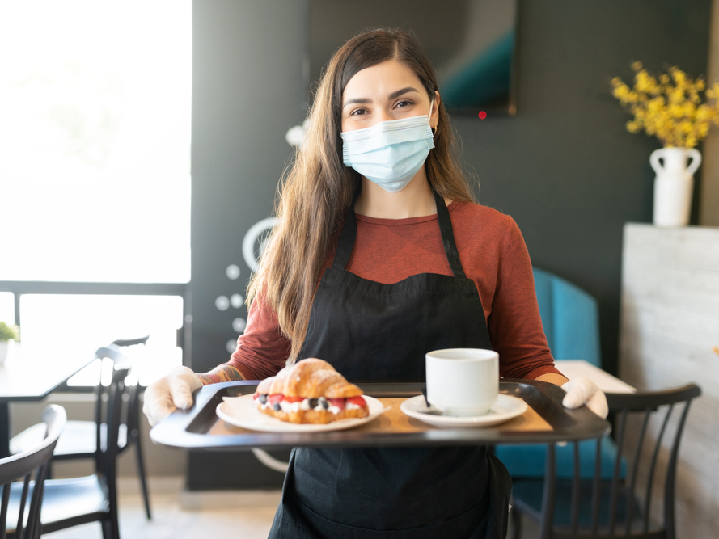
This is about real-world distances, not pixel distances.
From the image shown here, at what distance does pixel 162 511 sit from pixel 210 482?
0.26 meters

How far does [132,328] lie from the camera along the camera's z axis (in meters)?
3.29

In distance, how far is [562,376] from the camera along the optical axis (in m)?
1.10

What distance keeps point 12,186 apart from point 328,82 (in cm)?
261

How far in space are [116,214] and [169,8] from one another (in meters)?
1.11

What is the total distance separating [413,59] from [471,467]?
0.79m

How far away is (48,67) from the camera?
317 centimetres

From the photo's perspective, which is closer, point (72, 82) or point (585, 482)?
point (585, 482)

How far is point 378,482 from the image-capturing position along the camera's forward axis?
1055 millimetres

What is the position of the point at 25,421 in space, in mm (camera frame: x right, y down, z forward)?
(-1780, 810, 3260)

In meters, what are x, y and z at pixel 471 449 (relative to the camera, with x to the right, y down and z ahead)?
(0.21, 0.33, 1.10)

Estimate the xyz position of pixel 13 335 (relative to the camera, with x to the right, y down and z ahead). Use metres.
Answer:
(-1.42, 0.27, 2.50)

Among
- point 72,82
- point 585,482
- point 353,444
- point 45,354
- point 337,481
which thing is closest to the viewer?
point 353,444

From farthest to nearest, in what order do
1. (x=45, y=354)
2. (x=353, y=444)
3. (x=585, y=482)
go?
(x=45, y=354), (x=585, y=482), (x=353, y=444)

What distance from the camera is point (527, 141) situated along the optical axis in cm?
298

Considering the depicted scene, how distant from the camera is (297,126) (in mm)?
2965

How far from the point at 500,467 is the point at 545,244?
6.63 feet

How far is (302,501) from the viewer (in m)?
1.14

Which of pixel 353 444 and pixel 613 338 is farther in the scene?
pixel 613 338

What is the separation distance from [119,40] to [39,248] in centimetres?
116

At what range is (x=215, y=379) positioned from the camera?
107cm

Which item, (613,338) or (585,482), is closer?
(585,482)

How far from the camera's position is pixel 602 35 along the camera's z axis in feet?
9.61
